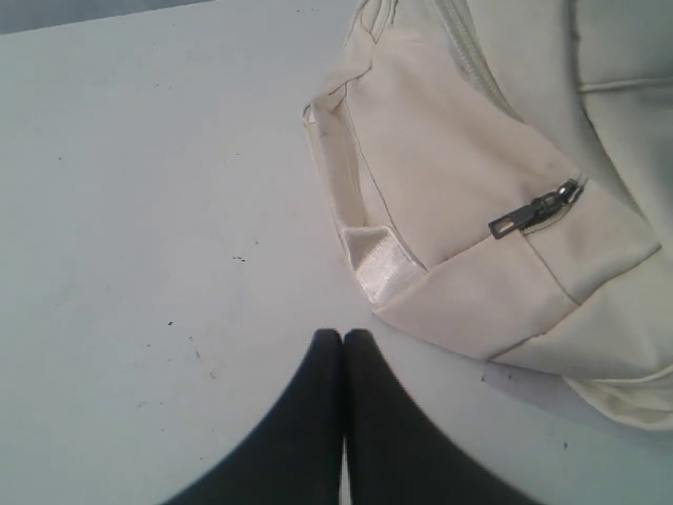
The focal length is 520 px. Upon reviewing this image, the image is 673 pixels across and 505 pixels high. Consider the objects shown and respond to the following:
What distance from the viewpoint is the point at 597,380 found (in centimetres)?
22.1

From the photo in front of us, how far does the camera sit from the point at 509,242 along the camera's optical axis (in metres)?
0.240

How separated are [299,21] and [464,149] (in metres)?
0.384

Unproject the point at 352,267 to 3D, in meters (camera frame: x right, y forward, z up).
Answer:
(0.010, 0.294, -0.022)

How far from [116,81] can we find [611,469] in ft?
1.743

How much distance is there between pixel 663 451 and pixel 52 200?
0.422m

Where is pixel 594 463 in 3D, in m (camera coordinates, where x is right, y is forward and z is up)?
(0.113, 0.227, -0.102)

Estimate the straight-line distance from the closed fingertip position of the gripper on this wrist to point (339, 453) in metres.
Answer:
0.042

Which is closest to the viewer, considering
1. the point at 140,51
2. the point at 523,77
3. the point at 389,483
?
the point at 389,483

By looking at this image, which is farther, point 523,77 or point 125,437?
point 125,437

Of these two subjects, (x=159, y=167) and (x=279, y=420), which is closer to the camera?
(x=279, y=420)

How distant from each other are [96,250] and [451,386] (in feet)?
0.827

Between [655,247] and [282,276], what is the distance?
199 mm

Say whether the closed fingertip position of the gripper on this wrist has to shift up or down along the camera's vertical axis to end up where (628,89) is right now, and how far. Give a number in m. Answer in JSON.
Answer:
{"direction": "up", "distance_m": 0.073}

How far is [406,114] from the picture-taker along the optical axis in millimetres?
316

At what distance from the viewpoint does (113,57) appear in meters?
0.580

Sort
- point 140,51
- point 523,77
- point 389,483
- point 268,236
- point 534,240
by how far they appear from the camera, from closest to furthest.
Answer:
point 389,483 < point 523,77 < point 534,240 < point 268,236 < point 140,51

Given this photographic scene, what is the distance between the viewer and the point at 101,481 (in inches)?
9.48

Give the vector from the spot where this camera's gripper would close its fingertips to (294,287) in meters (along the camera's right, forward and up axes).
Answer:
(-0.026, 0.194, -0.004)

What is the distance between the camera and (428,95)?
313 millimetres

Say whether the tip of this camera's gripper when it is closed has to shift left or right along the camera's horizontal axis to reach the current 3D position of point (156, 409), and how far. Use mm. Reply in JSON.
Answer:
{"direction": "left", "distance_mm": 92}

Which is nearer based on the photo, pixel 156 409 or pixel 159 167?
pixel 156 409

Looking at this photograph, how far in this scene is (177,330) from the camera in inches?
11.83

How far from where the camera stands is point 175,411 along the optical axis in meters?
0.263

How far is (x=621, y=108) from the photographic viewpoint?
158mm

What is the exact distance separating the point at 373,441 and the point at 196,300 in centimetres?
25.9

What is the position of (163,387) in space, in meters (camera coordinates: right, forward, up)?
(-0.090, 0.274, -0.083)
